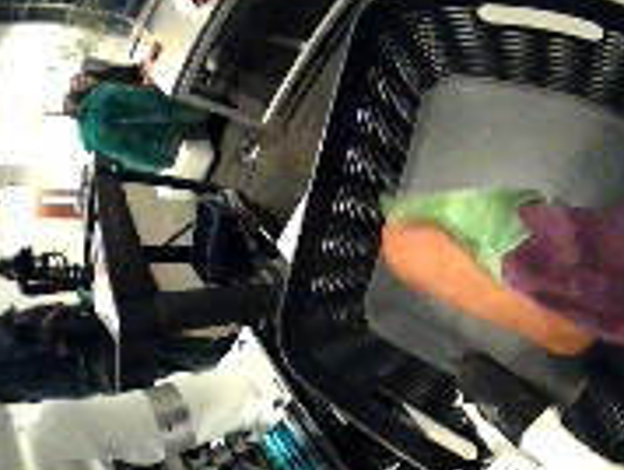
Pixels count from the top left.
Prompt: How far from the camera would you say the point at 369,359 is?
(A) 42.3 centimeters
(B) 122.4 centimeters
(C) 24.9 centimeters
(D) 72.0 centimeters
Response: C

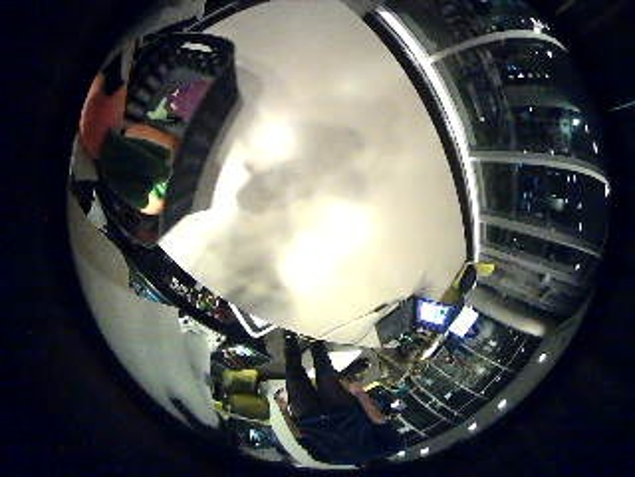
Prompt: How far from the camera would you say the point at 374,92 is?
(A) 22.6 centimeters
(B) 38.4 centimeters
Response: B

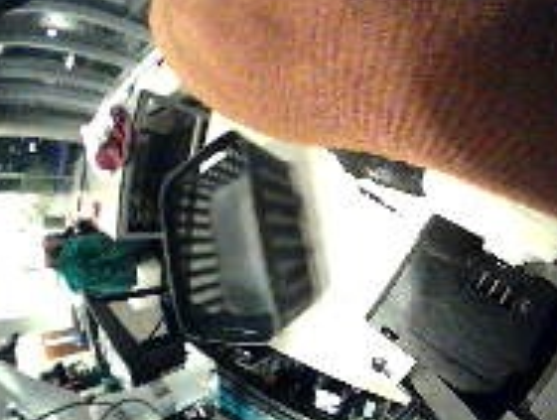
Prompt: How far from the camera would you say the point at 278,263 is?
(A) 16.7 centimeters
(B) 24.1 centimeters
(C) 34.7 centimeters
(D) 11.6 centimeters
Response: C

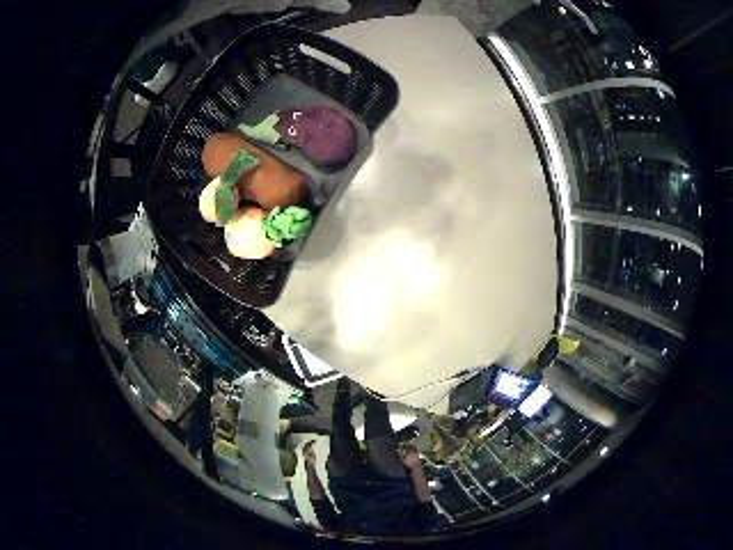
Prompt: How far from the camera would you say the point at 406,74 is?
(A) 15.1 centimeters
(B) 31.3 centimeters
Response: B

